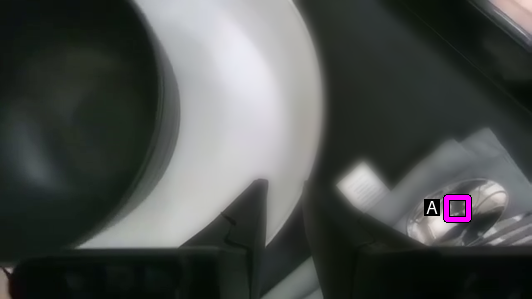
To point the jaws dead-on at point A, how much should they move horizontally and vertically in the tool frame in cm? 11.1 cm right / 3.8 cm down
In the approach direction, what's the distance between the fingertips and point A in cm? 4.9 cm
